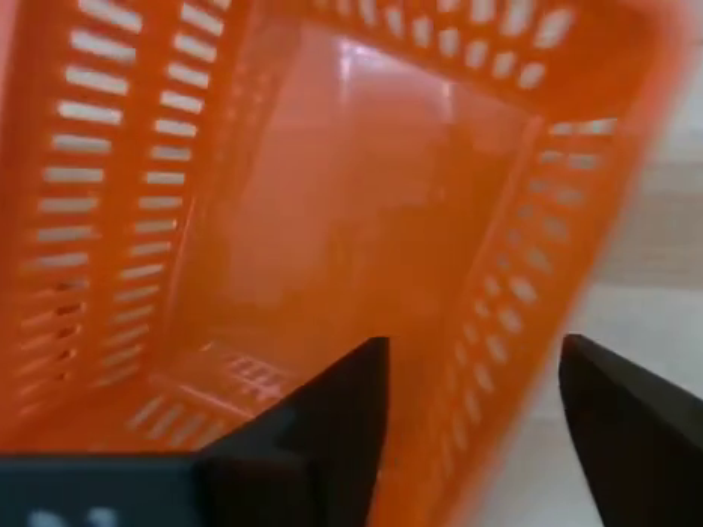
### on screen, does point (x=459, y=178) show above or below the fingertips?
Above.

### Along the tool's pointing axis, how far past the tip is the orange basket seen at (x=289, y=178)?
Approx. 5.2 centimeters.

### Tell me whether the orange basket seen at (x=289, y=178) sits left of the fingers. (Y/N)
Y.

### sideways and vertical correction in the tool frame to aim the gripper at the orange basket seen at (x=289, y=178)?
5.1 centimeters left, then 3.1 centimeters up.

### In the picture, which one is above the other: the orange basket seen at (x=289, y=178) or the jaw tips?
The orange basket seen at (x=289, y=178).

